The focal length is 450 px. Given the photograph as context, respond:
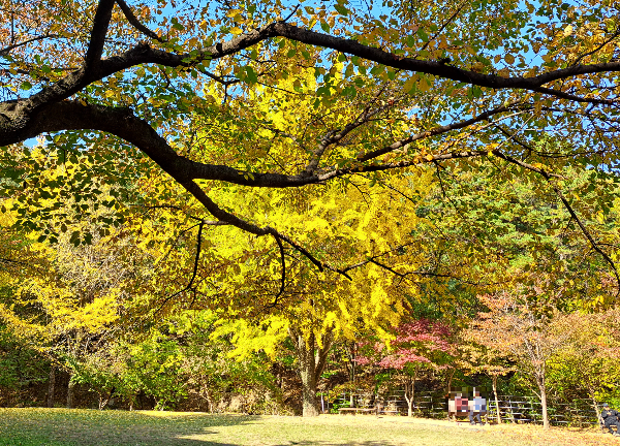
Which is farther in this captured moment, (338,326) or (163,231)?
(338,326)

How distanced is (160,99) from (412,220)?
22.9 feet

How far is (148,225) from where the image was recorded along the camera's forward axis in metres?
6.18

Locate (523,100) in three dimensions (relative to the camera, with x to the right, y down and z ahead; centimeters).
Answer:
(272, -156, 568)

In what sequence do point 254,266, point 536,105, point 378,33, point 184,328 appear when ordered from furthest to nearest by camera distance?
point 184,328 → point 254,266 → point 536,105 → point 378,33

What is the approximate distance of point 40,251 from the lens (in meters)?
13.6

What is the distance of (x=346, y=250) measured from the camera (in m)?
8.23

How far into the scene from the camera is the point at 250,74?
11.4 ft

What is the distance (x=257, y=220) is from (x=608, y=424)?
558 inches

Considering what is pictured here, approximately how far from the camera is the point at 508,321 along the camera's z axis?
55.8ft

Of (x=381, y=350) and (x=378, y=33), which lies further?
(x=381, y=350)

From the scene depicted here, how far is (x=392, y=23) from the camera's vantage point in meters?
4.67

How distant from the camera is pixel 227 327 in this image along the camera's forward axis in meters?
12.0

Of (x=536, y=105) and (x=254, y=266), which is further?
(x=254, y=266)

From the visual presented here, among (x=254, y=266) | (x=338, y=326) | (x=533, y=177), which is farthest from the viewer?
(x=338, y=326)

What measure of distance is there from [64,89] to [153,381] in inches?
616

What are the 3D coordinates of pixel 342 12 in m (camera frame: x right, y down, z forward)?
(0.24, -1.55, 3.29)

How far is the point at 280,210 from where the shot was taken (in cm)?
971

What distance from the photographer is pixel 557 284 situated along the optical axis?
7.02 meters

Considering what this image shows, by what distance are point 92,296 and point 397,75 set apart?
13949 millimetres

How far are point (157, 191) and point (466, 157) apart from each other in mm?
4481

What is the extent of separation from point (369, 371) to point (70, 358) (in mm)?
14627

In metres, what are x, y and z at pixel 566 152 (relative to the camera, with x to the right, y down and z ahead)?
(4.01, -1.10, 6.95)
